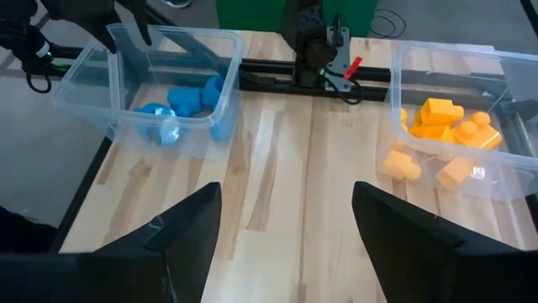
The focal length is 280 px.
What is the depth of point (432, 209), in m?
0.434
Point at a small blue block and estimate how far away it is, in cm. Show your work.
Location: (183, 97)
Endpoints: (168, 102), (201, 102)
Size in the image = 201 - 168 = 33 px
Real size ≈ 6.2 cm
Distance = focal length * real size / size in the image = 280 * 6.2 / 33 = 52.6 cm
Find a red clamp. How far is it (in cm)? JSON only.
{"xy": [354, 67], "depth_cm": 52.6}
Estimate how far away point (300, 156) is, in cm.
49.3
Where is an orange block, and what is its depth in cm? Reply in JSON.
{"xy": [475, 134], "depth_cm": 44.9}
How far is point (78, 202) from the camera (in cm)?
46.4
